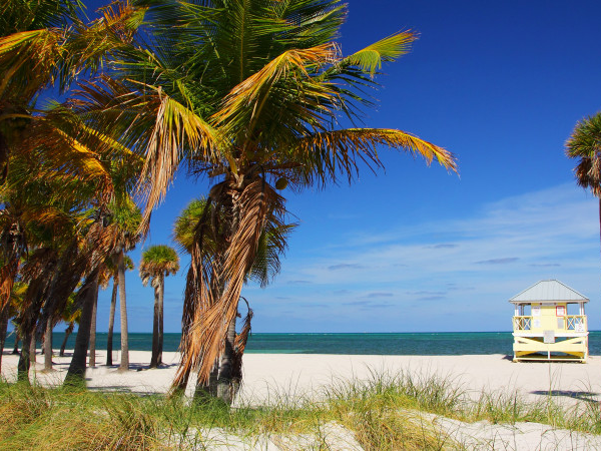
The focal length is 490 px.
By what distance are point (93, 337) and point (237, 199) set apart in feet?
65.1

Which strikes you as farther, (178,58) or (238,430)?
(178,58)

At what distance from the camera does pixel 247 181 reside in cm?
665

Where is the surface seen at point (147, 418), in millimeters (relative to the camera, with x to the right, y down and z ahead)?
(-1323, 1666, 4121)

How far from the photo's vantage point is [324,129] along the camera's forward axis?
6554mm

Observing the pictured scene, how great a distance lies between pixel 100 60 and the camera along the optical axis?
6.76 m

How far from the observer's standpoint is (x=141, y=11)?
666cm

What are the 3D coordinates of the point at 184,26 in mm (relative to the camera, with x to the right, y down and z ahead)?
(-1521, -2604, 6283)

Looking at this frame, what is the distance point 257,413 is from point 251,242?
1.91 meters

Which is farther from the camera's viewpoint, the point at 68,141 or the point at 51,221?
the point at 51,221

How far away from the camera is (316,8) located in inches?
262

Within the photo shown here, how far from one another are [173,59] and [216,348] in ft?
13.2

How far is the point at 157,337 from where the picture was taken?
80.3 ft

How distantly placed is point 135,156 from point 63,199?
19.4 feet

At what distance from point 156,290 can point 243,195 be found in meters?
21.8

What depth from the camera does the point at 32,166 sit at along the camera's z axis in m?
9.35

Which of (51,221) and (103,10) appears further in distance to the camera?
(51,221)

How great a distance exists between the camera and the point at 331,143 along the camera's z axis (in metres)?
6.71

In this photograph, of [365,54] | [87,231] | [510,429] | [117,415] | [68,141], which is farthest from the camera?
[87,231]

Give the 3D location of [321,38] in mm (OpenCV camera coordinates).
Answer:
(264, -2508, 6590)

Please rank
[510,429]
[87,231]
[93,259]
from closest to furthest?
1. [510,429]
2. [93,259]
3. [87,231]

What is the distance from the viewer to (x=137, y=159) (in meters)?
7.03

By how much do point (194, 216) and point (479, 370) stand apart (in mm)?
14663
